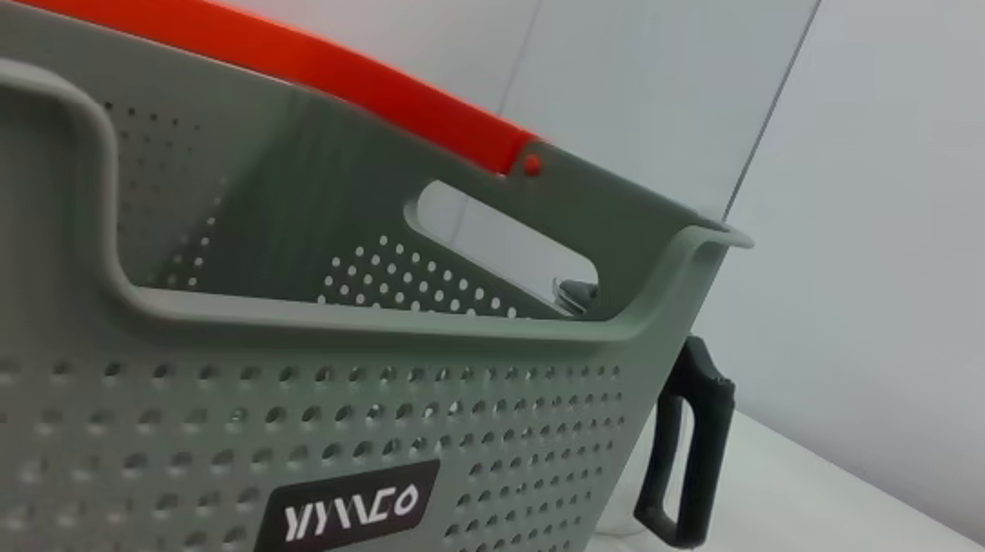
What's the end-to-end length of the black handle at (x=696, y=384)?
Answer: approximately 10.2 centimeters
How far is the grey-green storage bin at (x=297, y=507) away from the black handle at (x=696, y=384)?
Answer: approximately 32.7 centimeters
